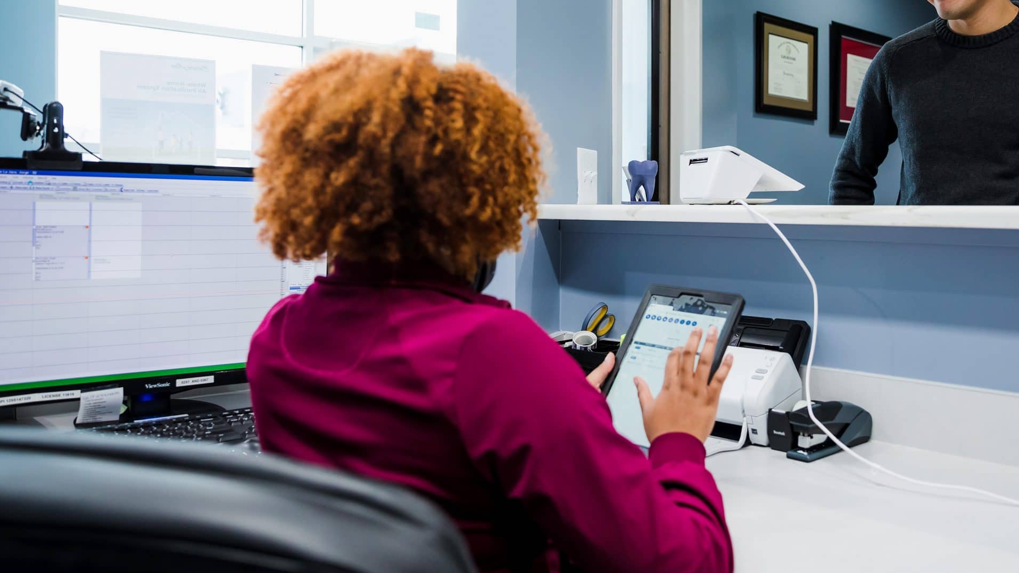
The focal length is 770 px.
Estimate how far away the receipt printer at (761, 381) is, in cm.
121.6
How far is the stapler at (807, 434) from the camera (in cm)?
114.8
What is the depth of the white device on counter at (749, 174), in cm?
134.4
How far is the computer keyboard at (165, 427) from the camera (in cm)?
113.7
